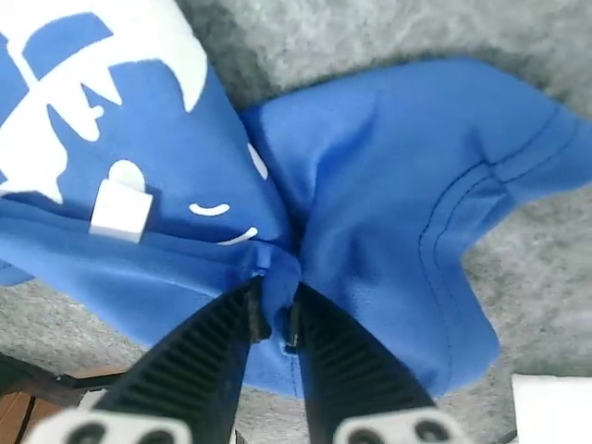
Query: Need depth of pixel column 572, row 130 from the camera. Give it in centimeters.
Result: roughly 10 centimetres
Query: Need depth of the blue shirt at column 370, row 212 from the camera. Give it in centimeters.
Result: roughly 12 centimetres
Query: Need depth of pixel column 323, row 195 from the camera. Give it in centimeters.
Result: roughly 12 centimetres
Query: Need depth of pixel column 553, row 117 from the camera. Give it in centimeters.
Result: roughly 10 centimetres
